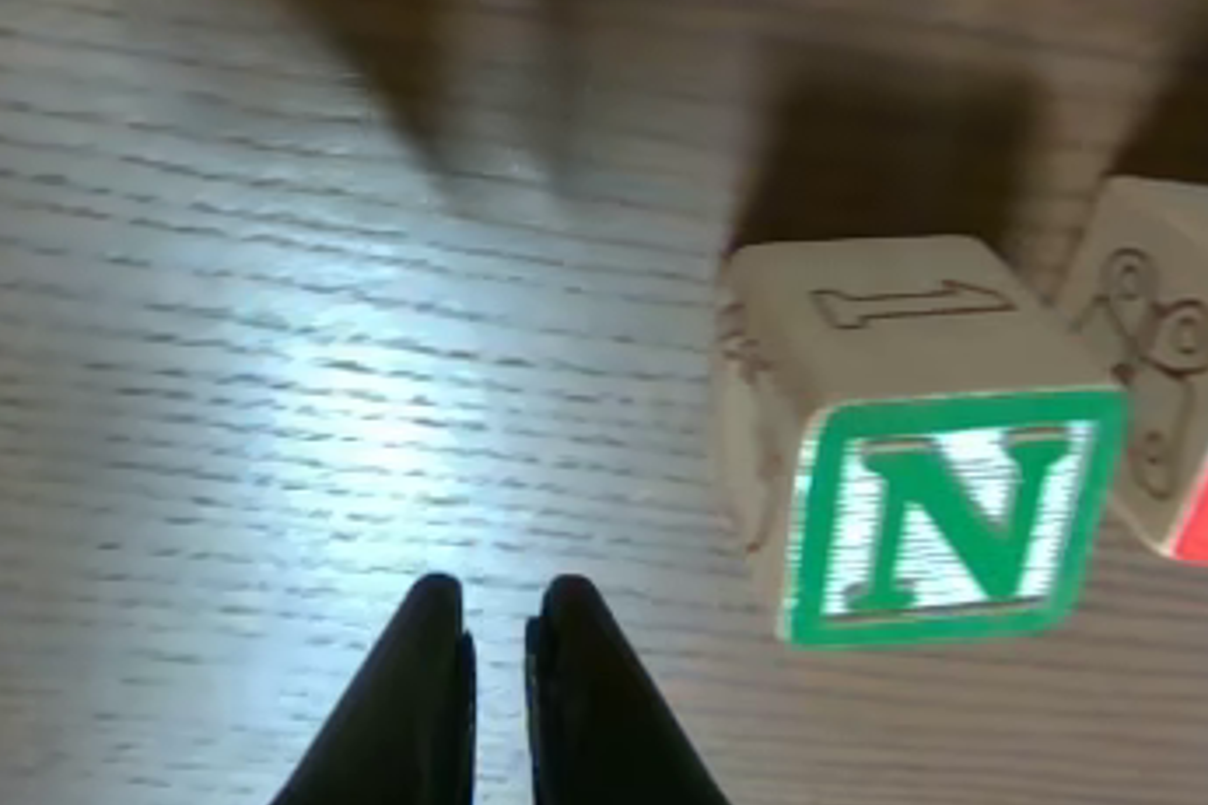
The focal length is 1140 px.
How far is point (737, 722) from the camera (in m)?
0.161
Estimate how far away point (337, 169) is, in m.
0.118
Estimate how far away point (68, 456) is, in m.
0.131
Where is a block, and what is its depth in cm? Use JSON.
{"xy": [915, 397], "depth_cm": 10.0}
